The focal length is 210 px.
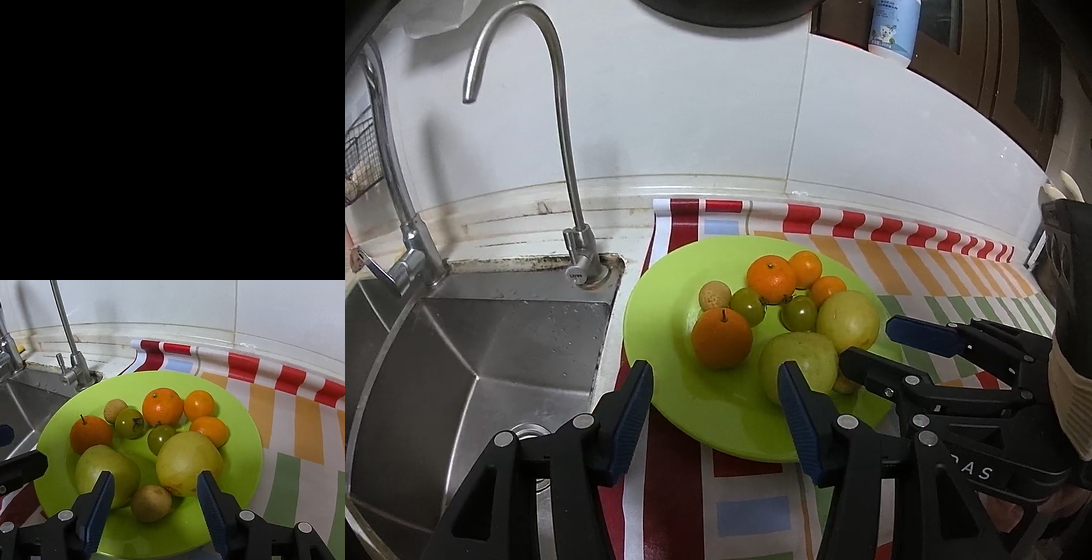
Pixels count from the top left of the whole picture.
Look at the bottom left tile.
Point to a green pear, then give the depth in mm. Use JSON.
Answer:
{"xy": [102, 459], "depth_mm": 129}

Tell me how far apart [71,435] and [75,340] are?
0.940 ft

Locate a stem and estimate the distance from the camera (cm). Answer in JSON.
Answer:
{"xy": [83, 419], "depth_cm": 16.7}

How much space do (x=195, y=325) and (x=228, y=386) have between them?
9.9cm

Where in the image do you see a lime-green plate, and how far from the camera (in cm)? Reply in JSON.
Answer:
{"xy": [247, 431], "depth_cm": 18.9}

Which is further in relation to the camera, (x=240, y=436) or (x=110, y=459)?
(x=240, y=436)

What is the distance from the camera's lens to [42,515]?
145mm

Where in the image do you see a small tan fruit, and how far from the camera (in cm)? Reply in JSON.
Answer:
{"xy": [115, 410], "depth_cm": 20.3}

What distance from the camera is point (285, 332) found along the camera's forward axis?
22.5cm

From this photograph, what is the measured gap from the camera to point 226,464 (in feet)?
0.56

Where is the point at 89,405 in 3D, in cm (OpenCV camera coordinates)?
(-9.5, -1.7, 22.8)

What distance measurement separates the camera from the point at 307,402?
23.9 centimetres

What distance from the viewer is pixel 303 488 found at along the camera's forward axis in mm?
156

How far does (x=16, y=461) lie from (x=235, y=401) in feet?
0.67

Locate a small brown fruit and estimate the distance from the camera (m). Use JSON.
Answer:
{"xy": [151, 503], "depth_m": 0.128}

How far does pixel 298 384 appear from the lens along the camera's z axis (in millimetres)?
237

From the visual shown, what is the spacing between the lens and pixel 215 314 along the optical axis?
0.827ft

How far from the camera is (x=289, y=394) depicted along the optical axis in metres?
0.25

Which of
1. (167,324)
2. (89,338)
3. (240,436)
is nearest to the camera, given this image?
(240,436)

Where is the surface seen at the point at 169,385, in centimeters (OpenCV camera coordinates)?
(-0.4, -4.1, 24.9)

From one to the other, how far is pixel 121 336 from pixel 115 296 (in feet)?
0.24

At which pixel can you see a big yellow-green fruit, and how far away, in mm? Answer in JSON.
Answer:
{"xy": [188, 463], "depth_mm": 135}

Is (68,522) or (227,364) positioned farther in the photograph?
(227,364)
